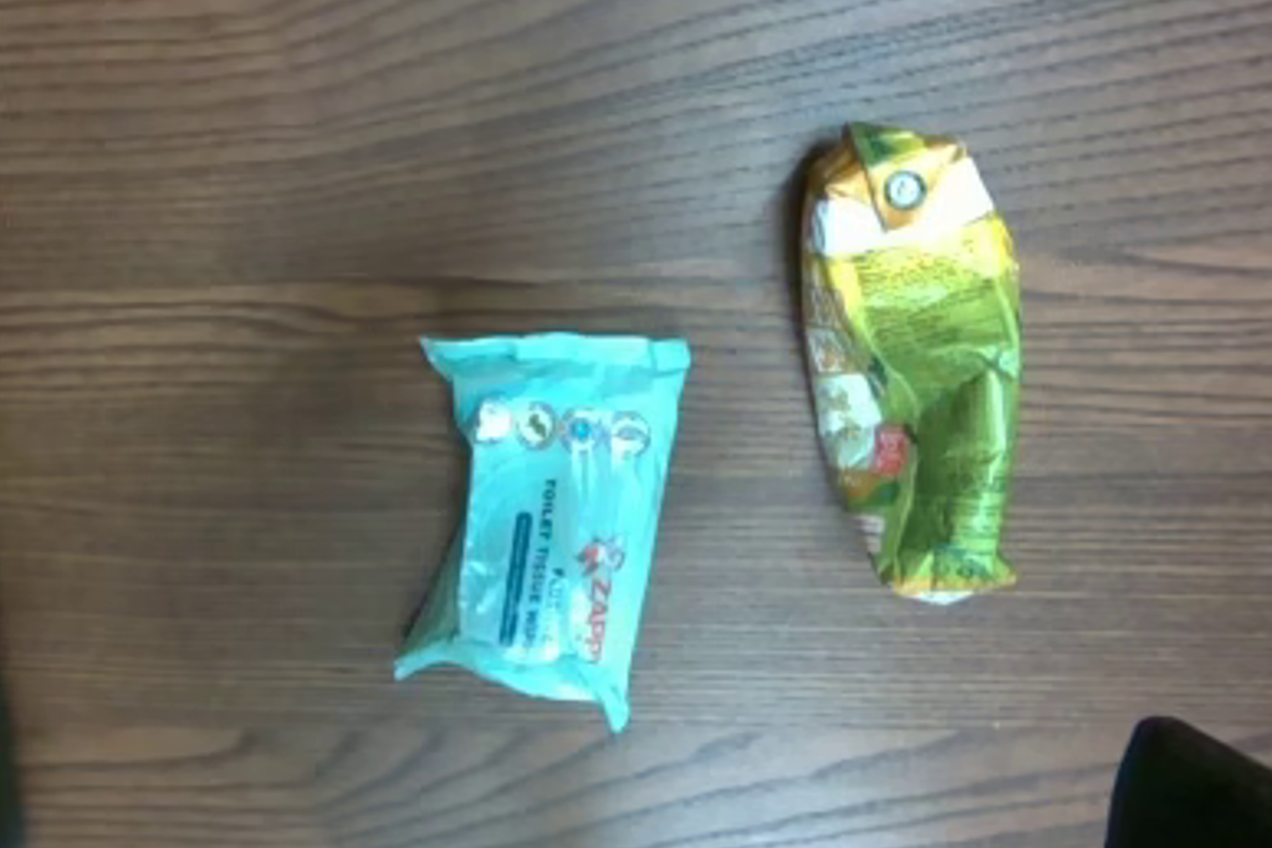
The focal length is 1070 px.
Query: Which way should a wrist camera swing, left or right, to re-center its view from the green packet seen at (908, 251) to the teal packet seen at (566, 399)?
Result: left
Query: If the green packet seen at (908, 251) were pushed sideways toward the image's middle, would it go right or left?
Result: left
